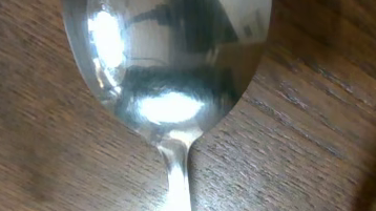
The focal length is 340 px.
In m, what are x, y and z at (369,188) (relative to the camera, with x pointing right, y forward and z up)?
(0.051, 0.094, -0.023)

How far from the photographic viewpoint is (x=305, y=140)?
0.090 meters

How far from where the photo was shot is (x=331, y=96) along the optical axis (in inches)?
3.33

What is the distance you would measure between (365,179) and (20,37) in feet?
0.322

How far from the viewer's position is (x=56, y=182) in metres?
0.101

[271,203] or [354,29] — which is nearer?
[354,29]

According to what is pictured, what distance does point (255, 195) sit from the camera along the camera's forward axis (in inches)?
3.86

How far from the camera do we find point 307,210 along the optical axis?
0.099 metres

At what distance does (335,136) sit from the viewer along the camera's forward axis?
8.9cm

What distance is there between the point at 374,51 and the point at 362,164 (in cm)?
3.1

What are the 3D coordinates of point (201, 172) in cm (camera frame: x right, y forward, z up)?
(0.4, 9.6, -1.9)

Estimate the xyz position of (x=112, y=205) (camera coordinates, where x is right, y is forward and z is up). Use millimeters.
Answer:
(-23, 103, -31)

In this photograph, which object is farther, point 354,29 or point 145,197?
point 145,197

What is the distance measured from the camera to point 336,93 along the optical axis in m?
0.084

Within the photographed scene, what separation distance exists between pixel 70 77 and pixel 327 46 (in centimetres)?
6.3

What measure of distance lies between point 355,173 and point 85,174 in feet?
0.252

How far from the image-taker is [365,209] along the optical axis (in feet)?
0.319

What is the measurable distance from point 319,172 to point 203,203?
1.35 inches

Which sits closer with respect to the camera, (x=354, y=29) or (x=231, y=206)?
(x=354, y=29)

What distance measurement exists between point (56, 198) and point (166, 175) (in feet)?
0.118

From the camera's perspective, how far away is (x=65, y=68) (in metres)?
0.087
